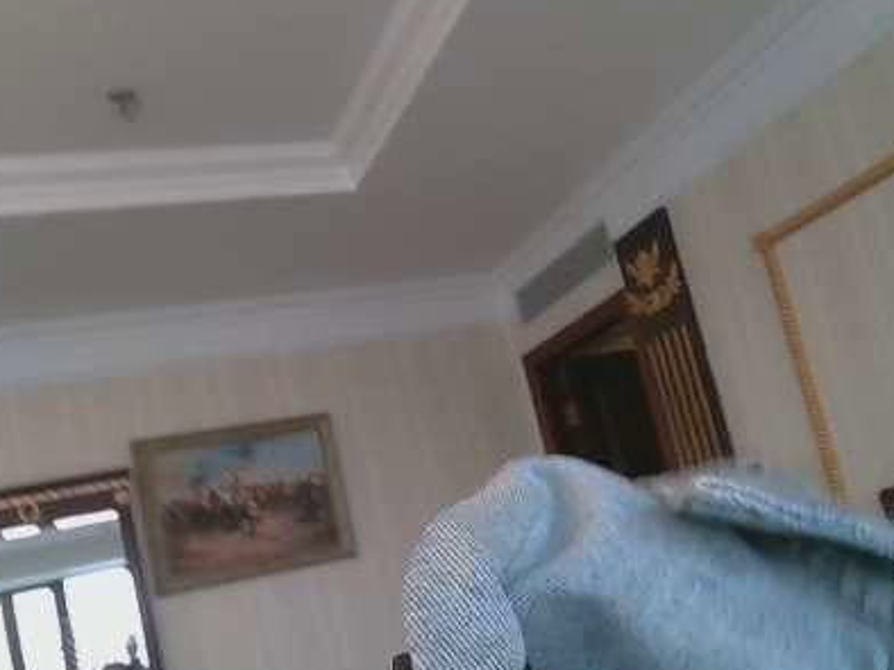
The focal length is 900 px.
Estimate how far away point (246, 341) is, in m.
3.662
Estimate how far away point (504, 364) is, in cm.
406.2
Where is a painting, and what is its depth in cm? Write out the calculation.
Location: (241, 500)
Endpoints: (136, 520), (341, 484)
Apparent size = sqrt((341 - 136)**2 + (520 - 484)**2) = 208 px
Real size ~ 81.8 cm
Distance = focal length * real size / apparent size = 900 * 81.8 / 208 = 353.9 cm
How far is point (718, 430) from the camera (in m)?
2.939
